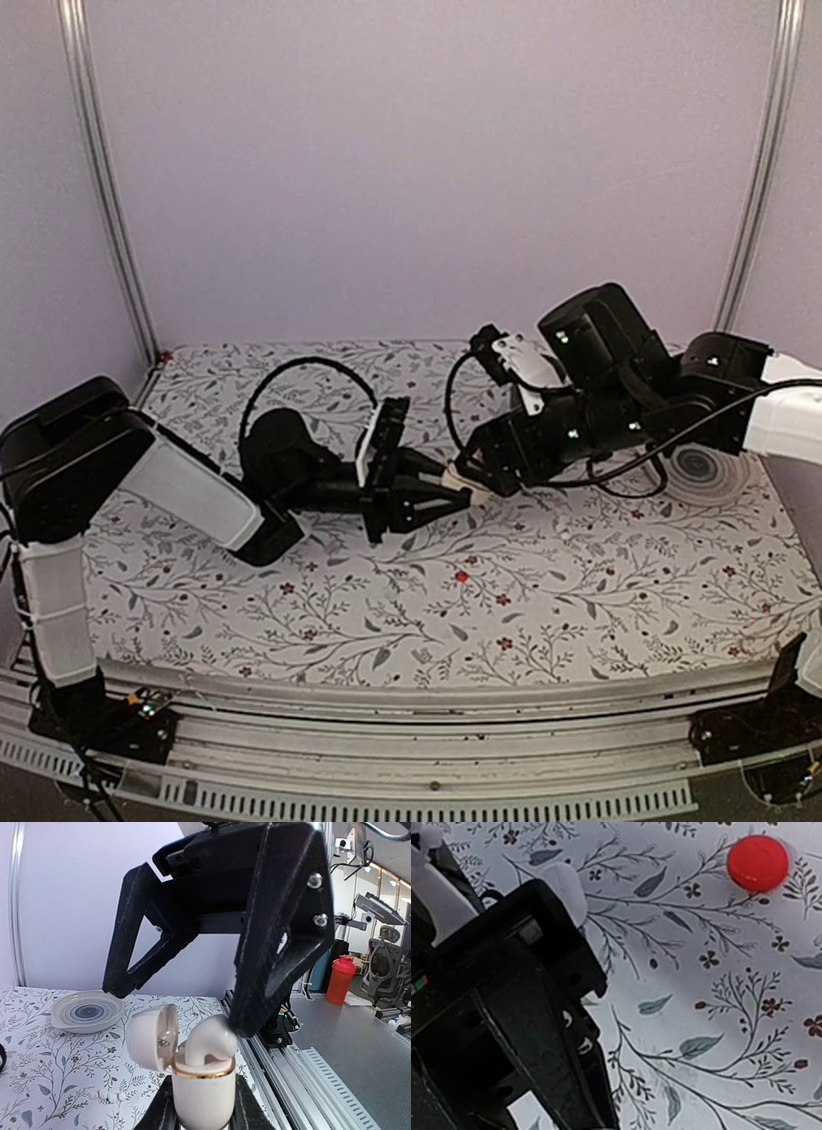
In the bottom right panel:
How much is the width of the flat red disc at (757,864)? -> about 0.050 metres
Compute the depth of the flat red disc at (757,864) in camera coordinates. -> about 0.367 metres
